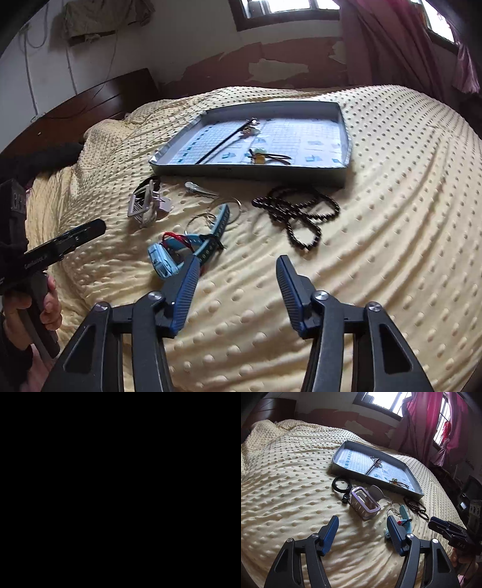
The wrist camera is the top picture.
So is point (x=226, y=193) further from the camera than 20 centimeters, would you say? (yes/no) Yes
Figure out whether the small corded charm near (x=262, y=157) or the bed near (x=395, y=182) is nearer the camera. It's the bed.
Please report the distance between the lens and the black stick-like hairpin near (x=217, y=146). It's roughly 34.6 centimeters from the lens.
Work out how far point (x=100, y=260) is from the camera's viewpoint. 21.5 centimeters.
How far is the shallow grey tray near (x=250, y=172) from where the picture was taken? 25.3 centimeters from the camera.
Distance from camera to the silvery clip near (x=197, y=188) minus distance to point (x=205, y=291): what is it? Depth difference is 11.9 centimeters.
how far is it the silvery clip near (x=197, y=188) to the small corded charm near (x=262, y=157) My estimate is 10.7 centimeters.
